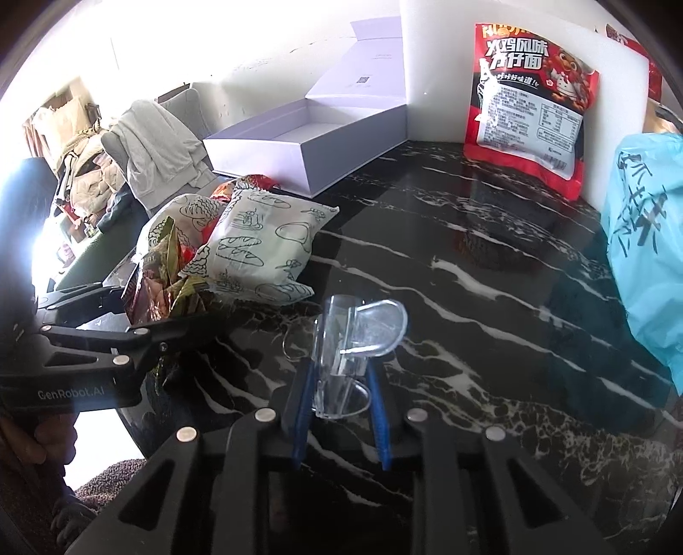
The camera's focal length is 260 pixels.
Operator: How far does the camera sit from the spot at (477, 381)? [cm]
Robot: Estimated at 12.0 cm.
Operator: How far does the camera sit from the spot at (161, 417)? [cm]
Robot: Estimated at 12.7 cm.
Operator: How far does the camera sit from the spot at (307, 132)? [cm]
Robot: Estimated at 38.7 cm.
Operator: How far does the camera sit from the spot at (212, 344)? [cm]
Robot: Estimated at 15.7 cm.
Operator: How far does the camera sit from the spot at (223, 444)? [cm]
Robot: Estimated at 6.3 cm.
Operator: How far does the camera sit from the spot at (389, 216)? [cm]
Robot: Estimated at 21.2 cm.
